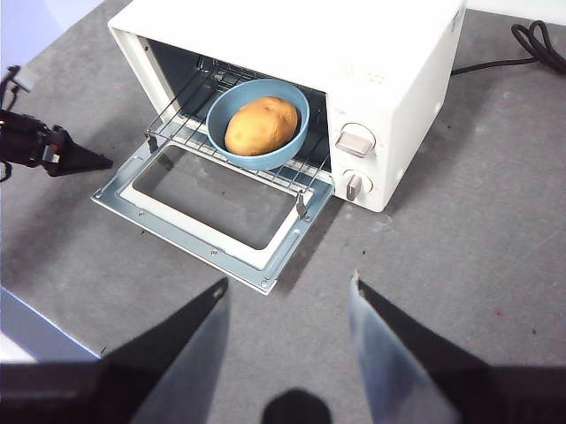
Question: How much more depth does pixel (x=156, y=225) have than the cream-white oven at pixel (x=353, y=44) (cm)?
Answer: 13.0 centimetres.

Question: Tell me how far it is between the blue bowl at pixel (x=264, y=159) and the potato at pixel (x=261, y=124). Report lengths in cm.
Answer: 4.1 centimetres.

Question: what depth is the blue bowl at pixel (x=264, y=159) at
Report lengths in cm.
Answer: 43.3 centimetres.

